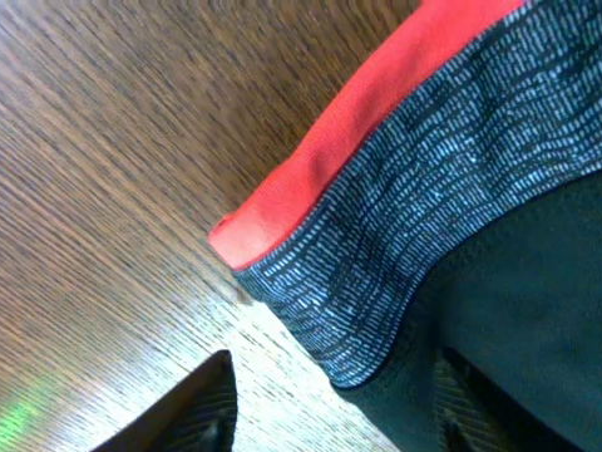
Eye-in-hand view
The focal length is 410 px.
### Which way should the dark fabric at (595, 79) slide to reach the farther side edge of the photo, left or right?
left

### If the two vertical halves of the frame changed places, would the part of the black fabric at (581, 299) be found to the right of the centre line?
no

